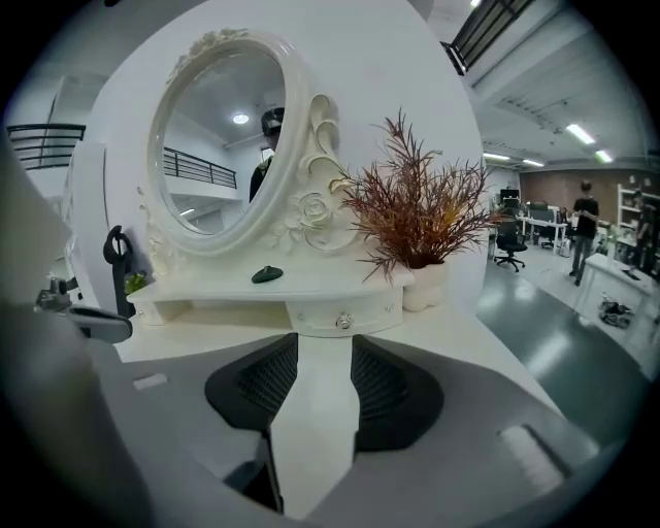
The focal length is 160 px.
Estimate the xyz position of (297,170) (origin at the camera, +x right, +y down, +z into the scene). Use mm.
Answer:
(-59, -167, 262)

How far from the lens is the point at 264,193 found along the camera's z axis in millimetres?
271

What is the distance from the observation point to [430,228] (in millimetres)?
190

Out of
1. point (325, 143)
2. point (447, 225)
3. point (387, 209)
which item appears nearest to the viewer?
point (447, 225)

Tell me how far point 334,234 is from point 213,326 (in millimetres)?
326

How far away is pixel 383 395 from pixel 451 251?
24.2cm

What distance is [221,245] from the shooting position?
0.308m

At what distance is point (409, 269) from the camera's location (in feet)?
0.670

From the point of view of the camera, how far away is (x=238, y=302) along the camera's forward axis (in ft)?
1.207

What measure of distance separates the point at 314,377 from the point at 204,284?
0.295 metres

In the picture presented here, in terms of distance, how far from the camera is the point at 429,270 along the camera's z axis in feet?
0.727

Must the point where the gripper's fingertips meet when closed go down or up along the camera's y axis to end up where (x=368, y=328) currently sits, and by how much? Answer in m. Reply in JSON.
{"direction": "down", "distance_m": 0.047}

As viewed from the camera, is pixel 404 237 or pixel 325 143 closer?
pixel 404 237

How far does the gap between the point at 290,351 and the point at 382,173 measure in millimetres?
300

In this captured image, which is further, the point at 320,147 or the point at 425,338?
the point at 320,147

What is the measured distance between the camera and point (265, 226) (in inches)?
11.78

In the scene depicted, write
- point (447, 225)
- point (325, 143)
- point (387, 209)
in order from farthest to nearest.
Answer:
point (325, 143), point (387, 209), point (447, 225)

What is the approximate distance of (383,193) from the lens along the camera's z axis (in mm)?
215

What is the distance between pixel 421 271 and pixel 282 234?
0.862 feet

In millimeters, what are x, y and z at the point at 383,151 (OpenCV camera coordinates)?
(102, -208, 252)

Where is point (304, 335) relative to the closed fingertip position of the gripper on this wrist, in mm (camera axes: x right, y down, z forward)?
(-33, 69, 131)

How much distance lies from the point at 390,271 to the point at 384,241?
6.3 cm

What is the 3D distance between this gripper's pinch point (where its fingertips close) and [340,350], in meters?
0.122

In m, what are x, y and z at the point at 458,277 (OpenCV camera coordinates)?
(0.282, 0.038, 0.283)

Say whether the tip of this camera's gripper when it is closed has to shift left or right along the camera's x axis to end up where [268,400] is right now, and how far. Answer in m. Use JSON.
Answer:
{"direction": "left", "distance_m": 0.023}

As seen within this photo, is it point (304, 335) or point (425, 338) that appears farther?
point (304, 335)

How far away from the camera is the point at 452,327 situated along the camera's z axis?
0.626ft
